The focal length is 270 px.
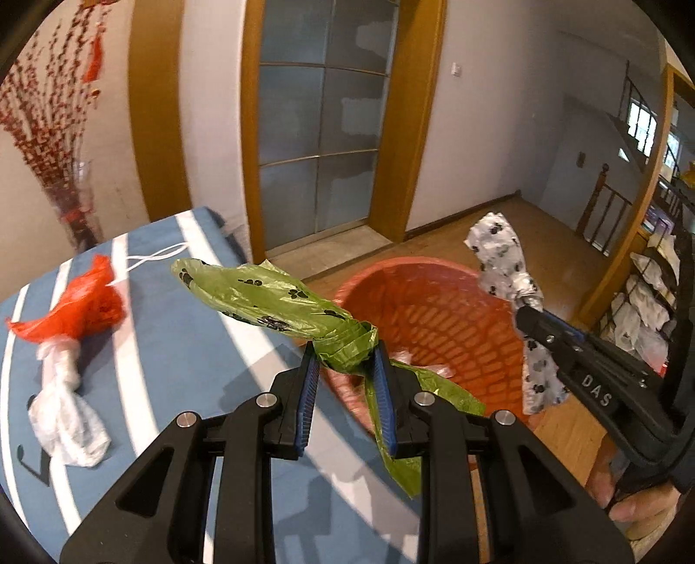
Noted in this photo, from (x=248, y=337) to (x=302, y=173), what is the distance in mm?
1278

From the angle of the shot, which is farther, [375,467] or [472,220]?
[472,220]

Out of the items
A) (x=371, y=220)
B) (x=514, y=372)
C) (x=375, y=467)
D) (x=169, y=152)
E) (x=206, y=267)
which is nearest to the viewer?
(x=206, y=267)

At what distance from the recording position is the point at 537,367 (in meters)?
0.154

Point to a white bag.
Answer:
(66, 417)

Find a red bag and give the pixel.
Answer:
(74, 309)

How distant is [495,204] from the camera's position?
106.76 inches

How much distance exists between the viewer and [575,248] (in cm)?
229.9

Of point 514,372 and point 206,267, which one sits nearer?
point 206,267

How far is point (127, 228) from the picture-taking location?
649 millimetres

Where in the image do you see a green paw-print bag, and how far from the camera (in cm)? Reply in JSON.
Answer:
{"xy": [278, 303], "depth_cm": 11.0}

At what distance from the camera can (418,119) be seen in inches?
48.54

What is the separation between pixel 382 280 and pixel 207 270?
0.260 m

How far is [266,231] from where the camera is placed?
1413mm

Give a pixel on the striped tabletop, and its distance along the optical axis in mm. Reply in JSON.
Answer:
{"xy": [183, 347], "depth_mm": 216}

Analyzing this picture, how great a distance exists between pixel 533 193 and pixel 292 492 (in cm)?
472.5

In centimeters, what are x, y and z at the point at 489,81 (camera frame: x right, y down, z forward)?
(105.8, -149.3, 135.8)

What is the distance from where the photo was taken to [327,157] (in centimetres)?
137.0

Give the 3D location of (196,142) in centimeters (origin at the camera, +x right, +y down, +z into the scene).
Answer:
(-47.2, -44.1, 66.0)

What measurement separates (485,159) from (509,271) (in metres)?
2.345

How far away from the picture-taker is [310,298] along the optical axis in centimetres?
11.4
